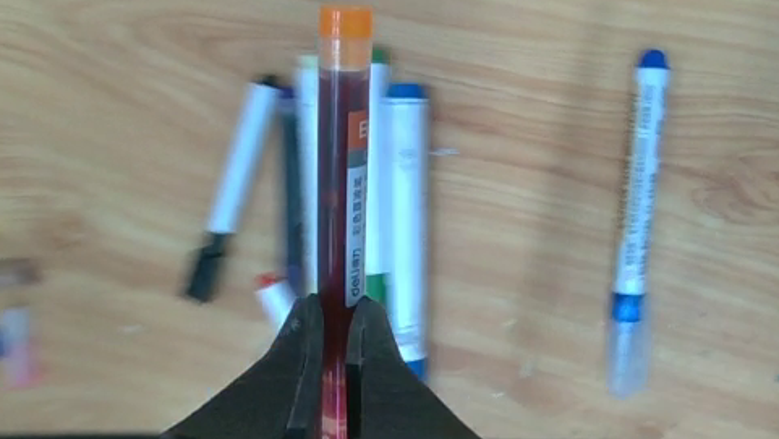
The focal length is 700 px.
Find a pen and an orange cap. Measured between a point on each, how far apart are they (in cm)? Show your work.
Pen: at (629, 324), depth ≈ 27.3 cm
Orange cap: at (347, 21), depth ≈ 12.0 cm
Difference across the image ≈ 12.8 cm
Depth difference = 27.3 - 12.0 = 15.3 cm
Distance = sqrt(difference across the image^2 + depth difference^2) = sqrt(12.8^2 + 15.3^2) = 19.9 cm
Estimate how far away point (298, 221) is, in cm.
29.9
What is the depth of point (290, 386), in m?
0.10
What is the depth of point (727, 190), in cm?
26.6
